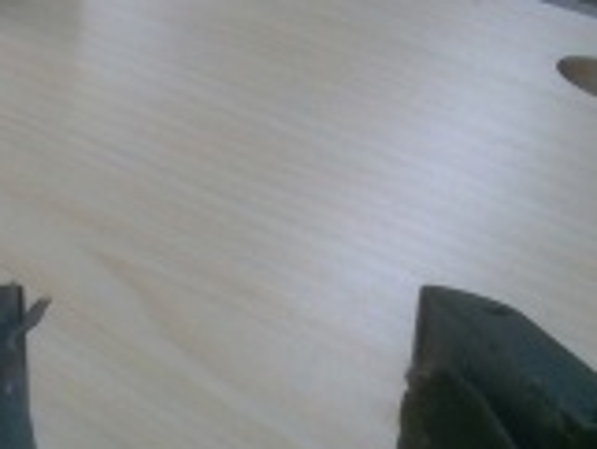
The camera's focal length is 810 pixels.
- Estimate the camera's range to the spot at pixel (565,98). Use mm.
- 373 millimetres
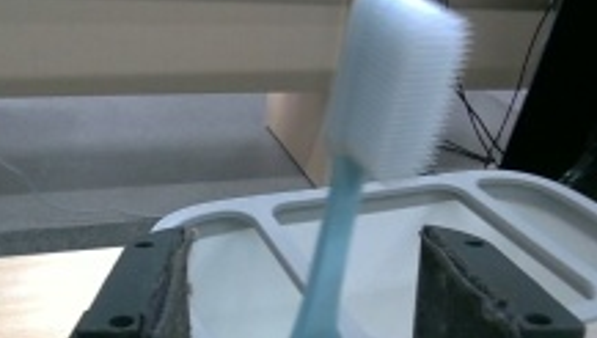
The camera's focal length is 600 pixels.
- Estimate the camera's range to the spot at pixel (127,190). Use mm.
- 1722 millimetres
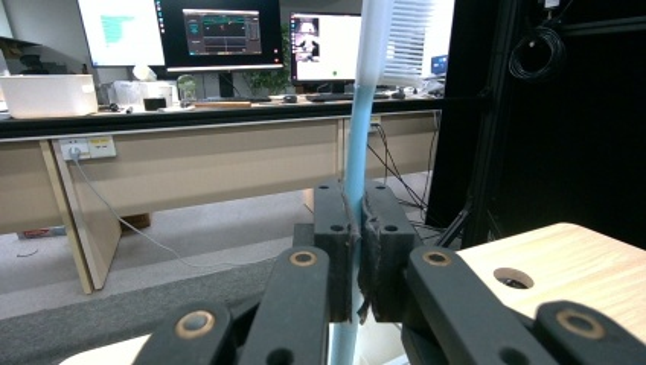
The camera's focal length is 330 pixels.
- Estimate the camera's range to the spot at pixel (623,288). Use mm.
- 437 millimetres
